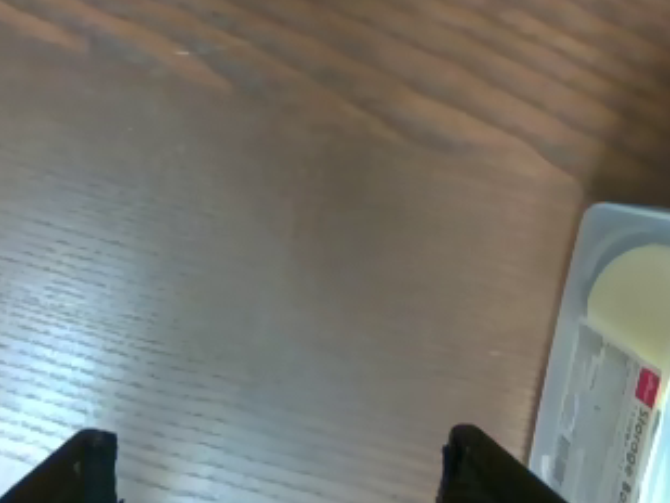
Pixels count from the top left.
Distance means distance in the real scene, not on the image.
Euclidean the spot at (x=356, y=11)–the spot at (x=374, y=202) = 0.08m
distance camera to the spot at (x=458, y=480) = 0.09m
the spot at (x=356, y=11) z distance from camera = 0.28m
